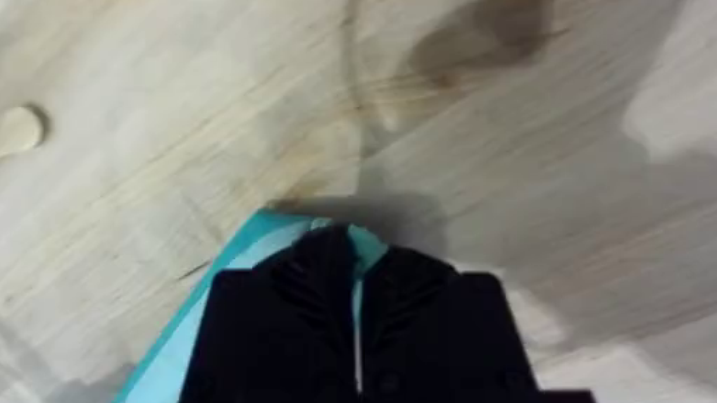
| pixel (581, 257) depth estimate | 23.4 centimetres. |
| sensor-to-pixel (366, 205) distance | 25.9 centimetres. |
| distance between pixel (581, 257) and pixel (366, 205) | 10.2 centimetres. |
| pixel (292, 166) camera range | 26.5 centimetres. |
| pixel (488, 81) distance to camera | 22.1 centimetres. |
